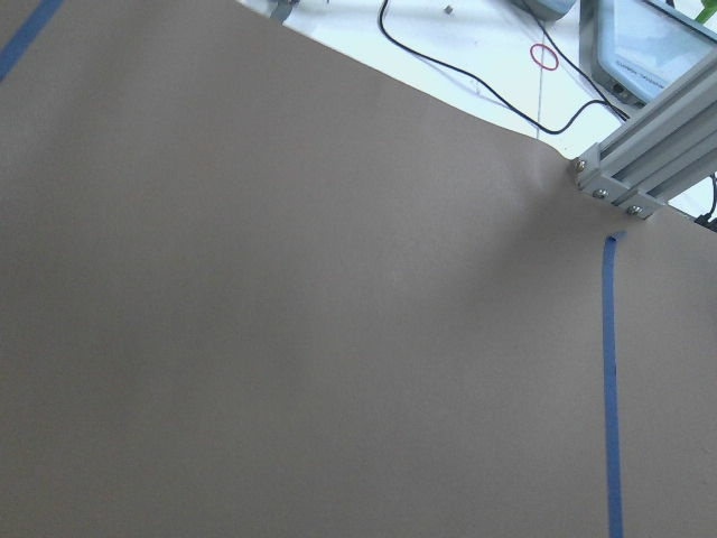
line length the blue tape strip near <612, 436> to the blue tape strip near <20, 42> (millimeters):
413
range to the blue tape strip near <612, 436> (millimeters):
319
